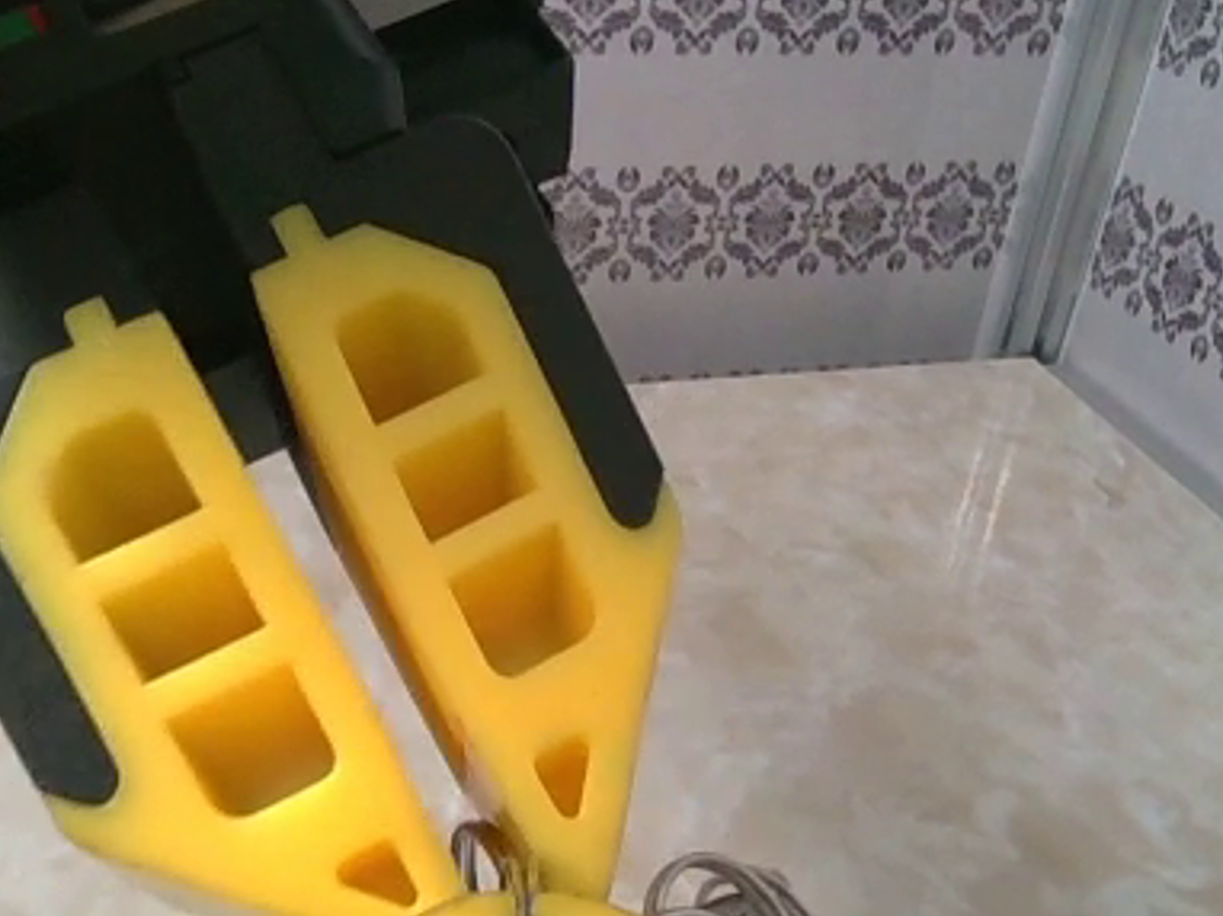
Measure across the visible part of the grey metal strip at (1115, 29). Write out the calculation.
Actual size ~ 4.7 cm
Endpoints: (1071, 16), (1154, 41)
Apparent size = sqrt((1154 - 1071)**2 + (41 - 16)**2) = 87 px
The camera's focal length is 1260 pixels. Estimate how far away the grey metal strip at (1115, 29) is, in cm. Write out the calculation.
Distance from the camera = focal length * actual size / apparent size = 1260 * 4.7 / 87 = 68.1 cm
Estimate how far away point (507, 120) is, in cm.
14.5
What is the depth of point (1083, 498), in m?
0.633
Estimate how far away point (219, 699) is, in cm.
10.1
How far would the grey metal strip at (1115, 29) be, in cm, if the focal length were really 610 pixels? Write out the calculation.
Distance from the camera = focal length * actual size / apparent size = 610 * 4.7 / 87 = 33.0 cm
